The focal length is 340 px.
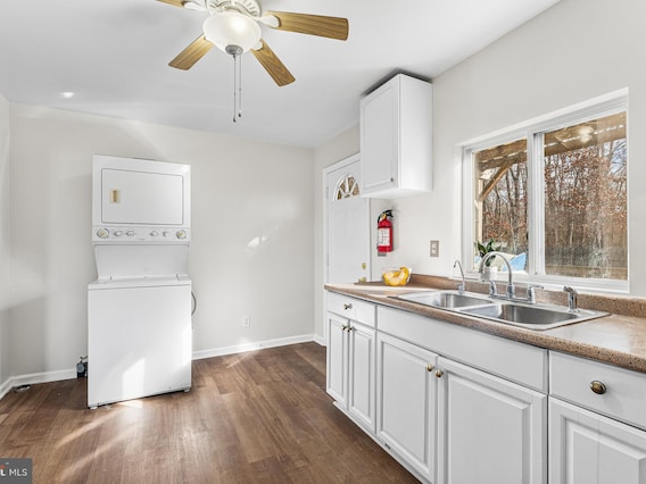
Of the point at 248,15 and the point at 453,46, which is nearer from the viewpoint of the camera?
the point at 248,15

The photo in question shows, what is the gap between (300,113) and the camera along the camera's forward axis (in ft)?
10.2

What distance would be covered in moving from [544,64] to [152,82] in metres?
2.55

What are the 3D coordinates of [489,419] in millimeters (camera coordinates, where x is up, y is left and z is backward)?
(-683, -639, -1317)

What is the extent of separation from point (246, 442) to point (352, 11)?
2534 mm

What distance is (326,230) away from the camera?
156 inches

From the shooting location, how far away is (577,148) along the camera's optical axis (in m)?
1.81

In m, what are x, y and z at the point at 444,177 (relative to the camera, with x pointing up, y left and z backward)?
(0.45, -0.84, -2.38)

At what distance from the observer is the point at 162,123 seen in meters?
3.34

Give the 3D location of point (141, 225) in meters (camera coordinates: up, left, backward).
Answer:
(0.14, 1.52, -2.82)

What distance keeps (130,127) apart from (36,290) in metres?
1.69

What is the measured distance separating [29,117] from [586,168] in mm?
4135

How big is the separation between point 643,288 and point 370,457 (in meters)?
1.56

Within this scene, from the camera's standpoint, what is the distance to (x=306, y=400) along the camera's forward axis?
2.63 metres

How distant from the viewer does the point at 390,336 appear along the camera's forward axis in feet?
6.22

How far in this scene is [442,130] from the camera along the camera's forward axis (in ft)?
7.85

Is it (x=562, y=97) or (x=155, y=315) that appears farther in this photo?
(x=155, y=315)

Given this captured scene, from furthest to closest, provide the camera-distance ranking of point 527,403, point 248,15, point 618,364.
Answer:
point 248,15, point 527,403, point 618,364

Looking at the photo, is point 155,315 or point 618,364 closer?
point 618,364

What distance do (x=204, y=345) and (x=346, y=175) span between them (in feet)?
7.72

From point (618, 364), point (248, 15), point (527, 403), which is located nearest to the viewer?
point (618, 364)

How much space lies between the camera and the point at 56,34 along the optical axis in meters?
1.94

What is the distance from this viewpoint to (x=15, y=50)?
82.6 inches
